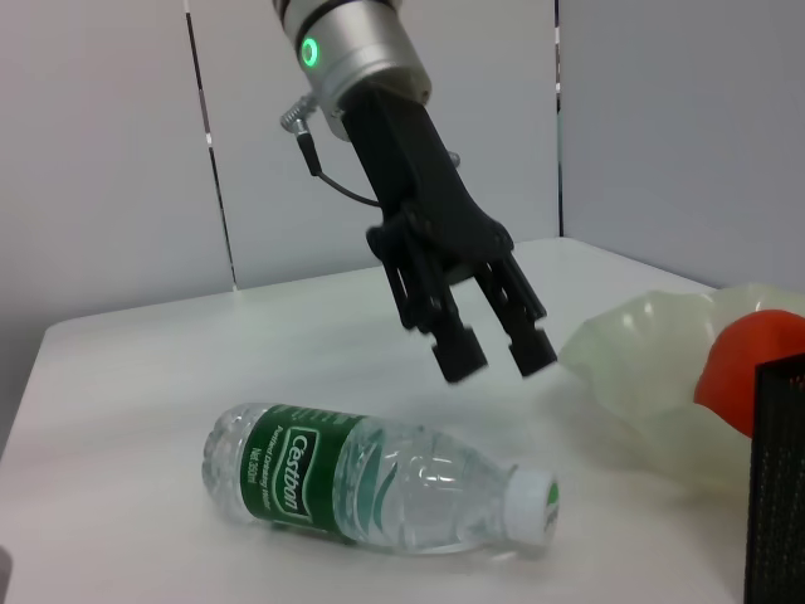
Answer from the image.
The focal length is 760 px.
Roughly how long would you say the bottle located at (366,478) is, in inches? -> 7.1 inches
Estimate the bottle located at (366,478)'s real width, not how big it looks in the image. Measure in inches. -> 2.4 inches
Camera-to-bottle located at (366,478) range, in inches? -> 13.9 inches
